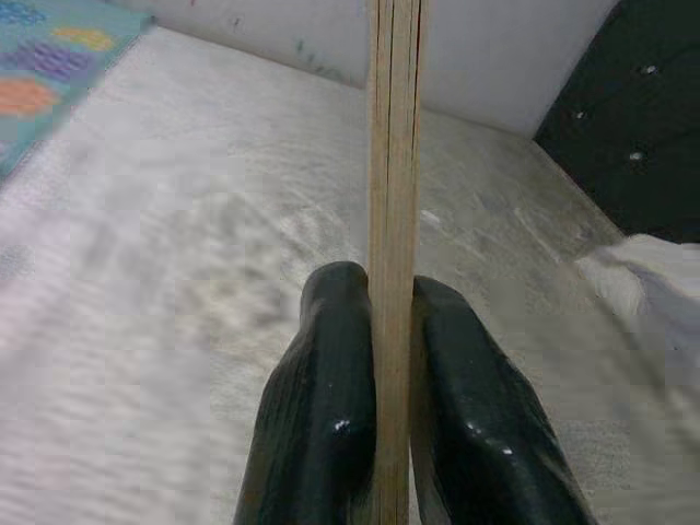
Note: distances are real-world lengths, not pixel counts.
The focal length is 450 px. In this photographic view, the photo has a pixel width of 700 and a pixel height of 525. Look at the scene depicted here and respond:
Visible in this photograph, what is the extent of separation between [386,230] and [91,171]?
2.297ft

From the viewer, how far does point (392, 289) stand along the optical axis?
81mm

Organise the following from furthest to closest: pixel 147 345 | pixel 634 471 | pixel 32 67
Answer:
pixel 32 67 > pixel 634 471 > pixel 147 345

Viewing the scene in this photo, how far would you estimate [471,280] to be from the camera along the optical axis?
0.76 metres

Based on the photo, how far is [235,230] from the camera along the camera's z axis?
2.138 feet

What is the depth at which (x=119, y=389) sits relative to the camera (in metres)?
0.42

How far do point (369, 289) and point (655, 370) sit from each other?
32.73 inches

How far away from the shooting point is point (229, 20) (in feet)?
4.07

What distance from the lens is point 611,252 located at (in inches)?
34.68

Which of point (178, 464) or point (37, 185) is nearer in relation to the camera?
point (178, 464)

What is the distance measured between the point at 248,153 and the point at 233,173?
86 millimetres

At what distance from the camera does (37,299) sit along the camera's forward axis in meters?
0.46

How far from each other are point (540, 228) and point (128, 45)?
1.04 m

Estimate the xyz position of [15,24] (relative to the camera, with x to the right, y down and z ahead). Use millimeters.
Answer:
(-691, -481, 895)

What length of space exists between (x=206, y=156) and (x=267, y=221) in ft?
0.64

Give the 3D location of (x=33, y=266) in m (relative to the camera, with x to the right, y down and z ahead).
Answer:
(-0.361, 0.004, 0.489)

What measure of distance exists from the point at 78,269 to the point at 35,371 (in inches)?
5.44

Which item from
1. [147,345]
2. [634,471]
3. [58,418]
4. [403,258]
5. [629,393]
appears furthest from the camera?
[629,393]

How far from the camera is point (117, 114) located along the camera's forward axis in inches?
30.91

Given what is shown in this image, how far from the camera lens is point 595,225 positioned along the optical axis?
3.826ft

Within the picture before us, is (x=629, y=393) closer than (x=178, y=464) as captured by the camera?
No

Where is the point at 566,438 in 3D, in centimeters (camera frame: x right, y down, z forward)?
(26.3, 22.1, 56.1)

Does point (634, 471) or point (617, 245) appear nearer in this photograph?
point (634, 471)
